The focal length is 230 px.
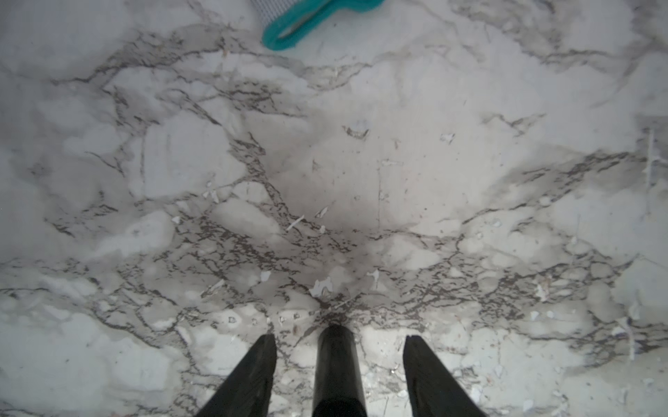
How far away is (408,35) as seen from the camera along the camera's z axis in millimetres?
121

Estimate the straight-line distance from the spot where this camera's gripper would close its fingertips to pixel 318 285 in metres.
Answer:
0.033

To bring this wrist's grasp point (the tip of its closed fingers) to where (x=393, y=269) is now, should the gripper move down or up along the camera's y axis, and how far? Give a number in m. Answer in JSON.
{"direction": "up", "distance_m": 0.022}

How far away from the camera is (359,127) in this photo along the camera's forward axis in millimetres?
122

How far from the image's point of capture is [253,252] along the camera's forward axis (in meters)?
0.122

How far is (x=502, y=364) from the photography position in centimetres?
12.8

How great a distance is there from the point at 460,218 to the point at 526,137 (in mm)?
53

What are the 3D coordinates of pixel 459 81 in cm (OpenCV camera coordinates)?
(6.4, -6.4, 12.2)

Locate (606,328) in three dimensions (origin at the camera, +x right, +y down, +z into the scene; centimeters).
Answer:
(14.9, 6.0, 12.9)

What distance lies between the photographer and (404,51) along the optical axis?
0.121 metres

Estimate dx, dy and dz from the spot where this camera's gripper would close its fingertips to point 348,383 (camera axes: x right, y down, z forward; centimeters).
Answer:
(0.4, 0.8, -1.0)

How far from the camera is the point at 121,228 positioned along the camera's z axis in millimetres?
120

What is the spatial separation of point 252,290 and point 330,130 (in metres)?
0.088

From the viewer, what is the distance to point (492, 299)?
12.6 cm

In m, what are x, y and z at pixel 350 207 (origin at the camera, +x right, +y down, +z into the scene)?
(0.007, -0.002, 0.123)

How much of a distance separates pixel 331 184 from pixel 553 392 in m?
0.163

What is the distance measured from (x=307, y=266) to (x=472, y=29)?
144mm

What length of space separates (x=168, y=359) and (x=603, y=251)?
0.787 ft

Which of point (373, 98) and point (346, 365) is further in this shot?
point (373, 98)

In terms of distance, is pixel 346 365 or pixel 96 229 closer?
pixel 346 365

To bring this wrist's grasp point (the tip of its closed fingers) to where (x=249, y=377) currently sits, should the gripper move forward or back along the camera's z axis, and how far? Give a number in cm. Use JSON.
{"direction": "back", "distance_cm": 2.9}

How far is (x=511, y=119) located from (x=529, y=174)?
29mm

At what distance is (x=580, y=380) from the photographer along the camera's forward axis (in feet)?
0.423

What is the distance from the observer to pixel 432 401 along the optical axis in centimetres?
7.0
